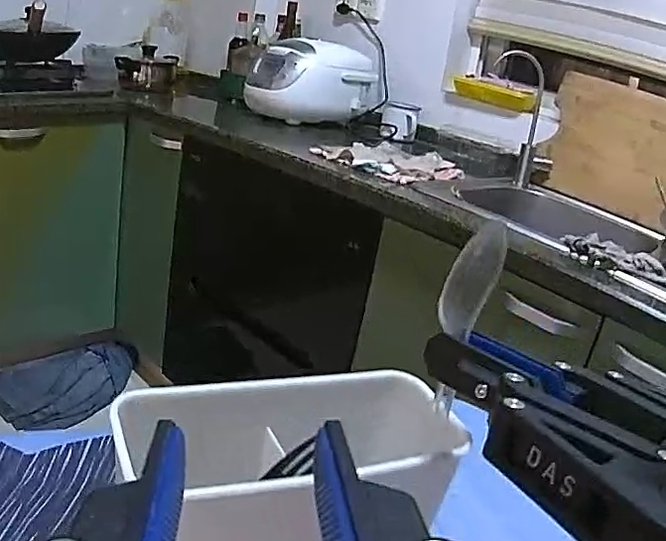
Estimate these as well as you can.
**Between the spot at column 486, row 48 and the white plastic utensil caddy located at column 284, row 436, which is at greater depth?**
spot at column 486, row 48

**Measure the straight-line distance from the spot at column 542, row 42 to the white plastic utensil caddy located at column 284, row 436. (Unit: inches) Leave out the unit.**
55

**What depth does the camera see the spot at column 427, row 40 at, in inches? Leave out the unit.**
61

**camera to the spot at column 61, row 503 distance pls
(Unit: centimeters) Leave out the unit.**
36

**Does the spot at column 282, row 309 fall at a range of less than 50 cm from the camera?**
Nope.

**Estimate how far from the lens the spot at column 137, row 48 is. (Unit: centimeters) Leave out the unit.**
188

